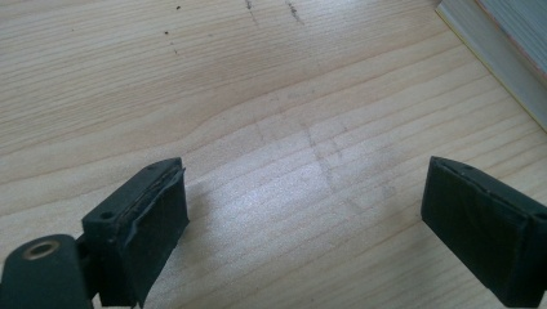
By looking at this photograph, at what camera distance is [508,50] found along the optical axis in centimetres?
12.4

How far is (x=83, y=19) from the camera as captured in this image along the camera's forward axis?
138 mm

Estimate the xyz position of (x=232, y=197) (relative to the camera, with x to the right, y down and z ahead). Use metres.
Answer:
(-0.015, 0.017, 0.109)

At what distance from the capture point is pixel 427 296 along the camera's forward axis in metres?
0.098

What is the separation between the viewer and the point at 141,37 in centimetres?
13.5

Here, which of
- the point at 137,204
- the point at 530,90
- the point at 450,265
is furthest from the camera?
the point at 530,90

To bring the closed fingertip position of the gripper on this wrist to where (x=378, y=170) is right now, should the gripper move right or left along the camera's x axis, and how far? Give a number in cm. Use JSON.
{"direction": "right", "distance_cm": 3.3}

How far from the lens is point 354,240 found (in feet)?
0.342

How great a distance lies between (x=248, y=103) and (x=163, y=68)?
0.044 metres

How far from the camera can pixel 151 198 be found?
2.75 inches

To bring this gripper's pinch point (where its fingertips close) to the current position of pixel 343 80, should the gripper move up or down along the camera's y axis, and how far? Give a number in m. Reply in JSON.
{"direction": "up", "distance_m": 0.041}

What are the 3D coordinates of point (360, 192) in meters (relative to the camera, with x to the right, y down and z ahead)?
(0.035, 0.015, 0.111)

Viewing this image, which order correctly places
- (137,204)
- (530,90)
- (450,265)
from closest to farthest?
1. (137,204)
2. (450,265)
3. (530,90)

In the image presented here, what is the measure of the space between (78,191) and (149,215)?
2.37 inches

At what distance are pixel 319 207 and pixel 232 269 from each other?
39mm

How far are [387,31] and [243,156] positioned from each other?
0.325ft

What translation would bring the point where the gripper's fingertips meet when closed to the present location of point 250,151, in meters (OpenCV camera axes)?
(-0.020, -0.008, 0.003)

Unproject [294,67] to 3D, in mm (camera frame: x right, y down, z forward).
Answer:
(10, -41, 131)

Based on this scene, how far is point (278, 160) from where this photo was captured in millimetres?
115

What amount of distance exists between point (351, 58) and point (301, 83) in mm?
29

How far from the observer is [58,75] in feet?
0.413

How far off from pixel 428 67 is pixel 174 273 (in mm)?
143

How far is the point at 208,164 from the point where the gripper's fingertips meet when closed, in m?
0.037

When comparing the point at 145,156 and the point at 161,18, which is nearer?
the point at 145,156

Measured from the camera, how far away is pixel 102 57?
5.13 inches

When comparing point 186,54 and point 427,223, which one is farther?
point 186,54
